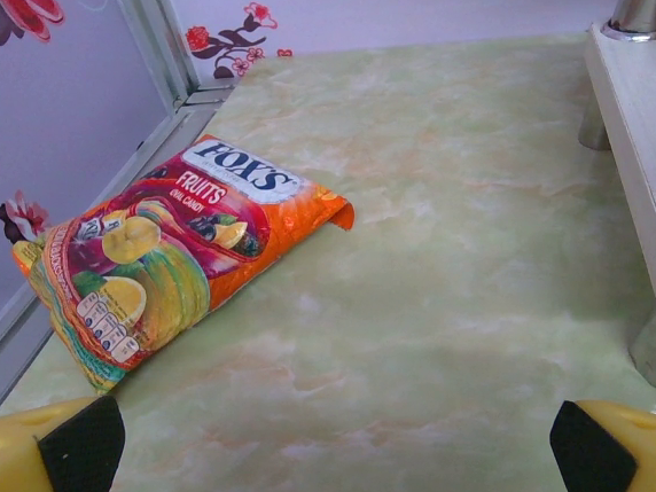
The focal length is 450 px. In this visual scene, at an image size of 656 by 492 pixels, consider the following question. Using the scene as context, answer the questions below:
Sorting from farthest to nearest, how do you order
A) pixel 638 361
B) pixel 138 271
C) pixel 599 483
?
1. pixel 138 271
2. pixel 638 361
3. pixel 599 483

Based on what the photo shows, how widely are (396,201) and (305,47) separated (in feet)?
0.850

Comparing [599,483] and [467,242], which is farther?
[467,242]

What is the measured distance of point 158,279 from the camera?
0.208 m

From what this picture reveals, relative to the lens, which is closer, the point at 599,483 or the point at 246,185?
the point at 599,483

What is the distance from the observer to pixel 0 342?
0.854 ft

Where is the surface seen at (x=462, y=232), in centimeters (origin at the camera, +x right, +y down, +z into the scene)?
(7.1, -0.7, 23.6)

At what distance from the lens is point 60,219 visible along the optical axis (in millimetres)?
365

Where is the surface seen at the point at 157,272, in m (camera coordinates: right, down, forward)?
(-0.079, 0.012, 0.210)

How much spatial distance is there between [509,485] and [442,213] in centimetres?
14.1

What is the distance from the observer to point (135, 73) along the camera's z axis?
0.443 meters

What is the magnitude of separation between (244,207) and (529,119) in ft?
0.664

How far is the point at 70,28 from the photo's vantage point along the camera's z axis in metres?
0.369

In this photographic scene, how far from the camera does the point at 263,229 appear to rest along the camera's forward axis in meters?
0.225

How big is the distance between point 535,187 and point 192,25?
377 millimetres

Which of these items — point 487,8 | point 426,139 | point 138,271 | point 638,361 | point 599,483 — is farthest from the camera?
point 487,8

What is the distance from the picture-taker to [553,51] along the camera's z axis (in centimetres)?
36.8

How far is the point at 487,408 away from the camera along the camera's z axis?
167mm

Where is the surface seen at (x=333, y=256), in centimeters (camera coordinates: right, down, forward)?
(0.3, 0.6, 23.9)

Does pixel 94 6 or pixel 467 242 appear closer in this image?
pixel 467 242

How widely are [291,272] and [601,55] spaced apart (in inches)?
7.30

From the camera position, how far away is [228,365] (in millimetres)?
201

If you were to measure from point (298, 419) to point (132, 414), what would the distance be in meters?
0.073
